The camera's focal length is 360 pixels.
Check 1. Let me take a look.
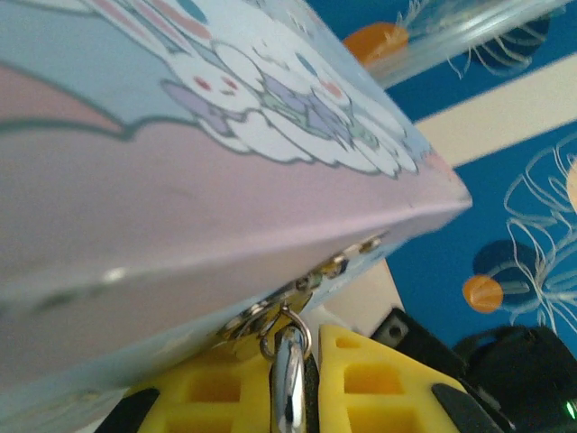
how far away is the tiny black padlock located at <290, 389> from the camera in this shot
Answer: 2.2 inches
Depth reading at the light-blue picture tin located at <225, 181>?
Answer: 1.9 inches
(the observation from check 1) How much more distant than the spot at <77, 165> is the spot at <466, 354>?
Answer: 7.5 inches
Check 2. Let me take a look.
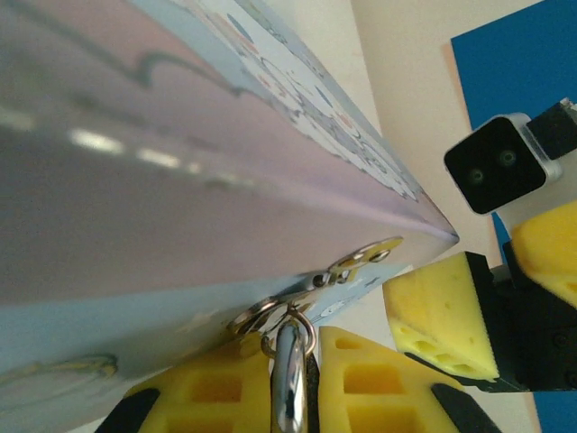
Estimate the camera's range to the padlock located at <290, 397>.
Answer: 2.3 inches
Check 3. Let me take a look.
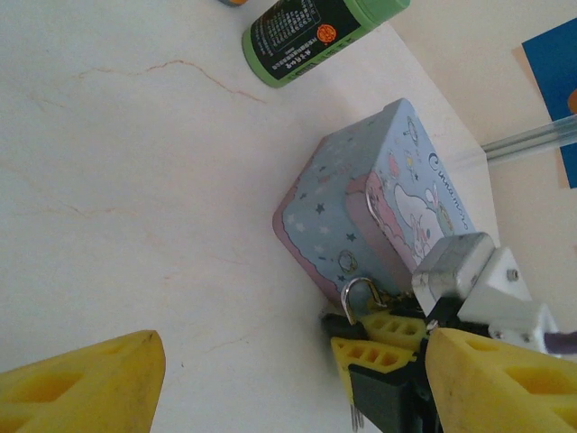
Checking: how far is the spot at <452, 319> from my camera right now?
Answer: 5.6 inches
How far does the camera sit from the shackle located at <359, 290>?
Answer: 9.4 inches
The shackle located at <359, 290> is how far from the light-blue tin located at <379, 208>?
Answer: 2.7 inches
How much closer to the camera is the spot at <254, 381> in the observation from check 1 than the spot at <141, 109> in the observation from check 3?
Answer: 4.7 inches
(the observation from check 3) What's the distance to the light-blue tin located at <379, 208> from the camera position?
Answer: 7.7 inches
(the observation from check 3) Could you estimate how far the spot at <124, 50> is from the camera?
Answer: 7.3 inches
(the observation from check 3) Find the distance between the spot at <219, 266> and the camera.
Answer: 7.9 inches
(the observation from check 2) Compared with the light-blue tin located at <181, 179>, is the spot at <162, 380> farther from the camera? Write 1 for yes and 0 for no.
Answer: 1
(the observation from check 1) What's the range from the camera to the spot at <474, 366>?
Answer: 8.5 inches
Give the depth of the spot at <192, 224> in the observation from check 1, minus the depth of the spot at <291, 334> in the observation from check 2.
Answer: -1.0 inches
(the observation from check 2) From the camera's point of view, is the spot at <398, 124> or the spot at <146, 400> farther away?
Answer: The spot at <398, 124>
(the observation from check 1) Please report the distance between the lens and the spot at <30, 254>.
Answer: 1.1 inches
